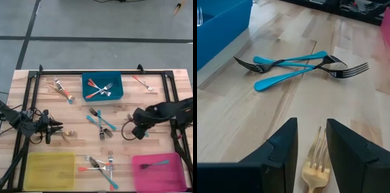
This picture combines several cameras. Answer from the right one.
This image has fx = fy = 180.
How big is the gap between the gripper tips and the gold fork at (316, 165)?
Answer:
Around 10.1 cm, I'd say.
